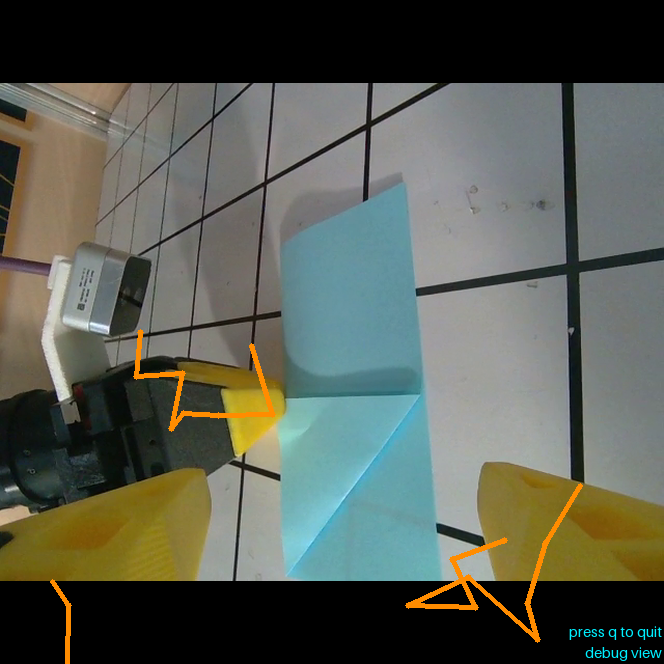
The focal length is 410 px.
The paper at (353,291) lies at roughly 22 centimeters from the camera.
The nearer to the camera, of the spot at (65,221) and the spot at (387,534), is the spot at (387,534).
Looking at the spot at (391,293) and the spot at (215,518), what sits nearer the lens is the spot at (391,293).
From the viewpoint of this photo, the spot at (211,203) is 36 centimeters away.
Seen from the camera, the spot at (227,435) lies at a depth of 20 centimeters.
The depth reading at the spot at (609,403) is 13 centimeters.
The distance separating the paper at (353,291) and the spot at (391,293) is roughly 3 centimeters.
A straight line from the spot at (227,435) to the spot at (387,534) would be 9 centimeters long.
